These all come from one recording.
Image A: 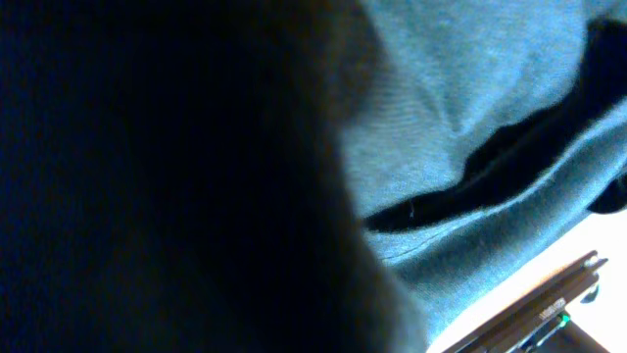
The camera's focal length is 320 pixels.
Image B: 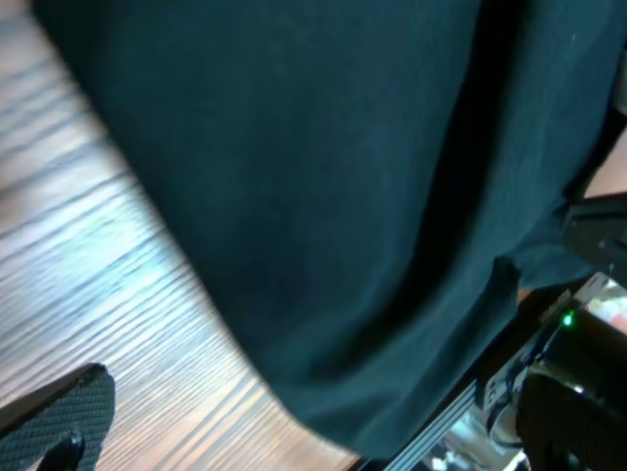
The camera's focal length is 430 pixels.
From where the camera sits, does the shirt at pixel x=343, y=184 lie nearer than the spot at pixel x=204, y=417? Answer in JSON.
{"estimate": true}
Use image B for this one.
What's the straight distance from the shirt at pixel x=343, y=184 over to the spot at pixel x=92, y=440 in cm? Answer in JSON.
{"estimate_cm": 10.5}
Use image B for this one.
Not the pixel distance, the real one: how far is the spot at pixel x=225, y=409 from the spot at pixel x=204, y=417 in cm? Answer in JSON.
{"estimate_cm": 1.0}
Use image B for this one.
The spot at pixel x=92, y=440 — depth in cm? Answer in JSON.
{"estimate_cm": 8.9}
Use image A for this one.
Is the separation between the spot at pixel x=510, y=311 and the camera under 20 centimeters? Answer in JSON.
{"estimate": false}
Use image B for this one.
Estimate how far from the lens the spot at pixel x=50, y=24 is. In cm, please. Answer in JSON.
{"estimate_cm": 8.8}
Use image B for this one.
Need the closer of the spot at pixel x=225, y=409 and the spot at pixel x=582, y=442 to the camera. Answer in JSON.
{"estimate": "spot at pixel x=582, y=442"}
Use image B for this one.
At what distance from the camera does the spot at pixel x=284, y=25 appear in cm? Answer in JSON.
{"estimate_cm": 11.1}
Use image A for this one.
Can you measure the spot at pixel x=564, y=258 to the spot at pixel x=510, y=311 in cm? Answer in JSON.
{"estimate_cm": 8.1}
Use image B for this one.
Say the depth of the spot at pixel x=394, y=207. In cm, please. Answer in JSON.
{"estimate_cm": 17.8}
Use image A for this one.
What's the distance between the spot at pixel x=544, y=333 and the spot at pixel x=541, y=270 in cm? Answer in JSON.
{"estimate_cm": 7.3}
